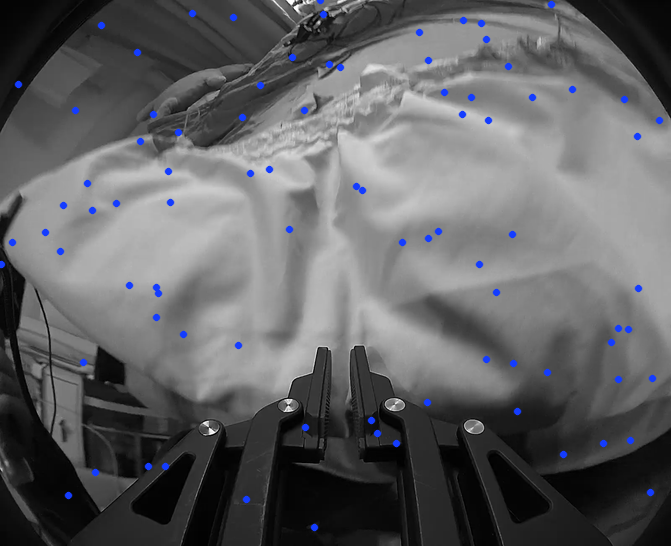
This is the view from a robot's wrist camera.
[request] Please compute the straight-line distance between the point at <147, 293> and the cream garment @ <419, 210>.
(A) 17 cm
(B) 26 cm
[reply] A
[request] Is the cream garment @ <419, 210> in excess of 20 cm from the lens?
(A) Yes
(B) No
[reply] B
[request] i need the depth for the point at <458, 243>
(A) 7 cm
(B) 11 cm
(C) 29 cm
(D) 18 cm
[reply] B
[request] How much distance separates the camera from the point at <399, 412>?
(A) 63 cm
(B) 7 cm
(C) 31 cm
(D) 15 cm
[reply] B
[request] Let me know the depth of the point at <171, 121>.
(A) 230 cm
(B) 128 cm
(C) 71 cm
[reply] C
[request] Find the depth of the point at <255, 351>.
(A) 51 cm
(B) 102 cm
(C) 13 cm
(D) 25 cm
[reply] C
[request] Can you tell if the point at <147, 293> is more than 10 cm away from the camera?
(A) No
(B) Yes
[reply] B
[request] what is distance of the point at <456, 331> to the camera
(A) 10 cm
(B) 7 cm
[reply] A
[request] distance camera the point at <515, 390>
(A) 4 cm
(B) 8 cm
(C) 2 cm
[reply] B
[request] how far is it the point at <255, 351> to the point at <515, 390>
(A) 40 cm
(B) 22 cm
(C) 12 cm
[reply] C
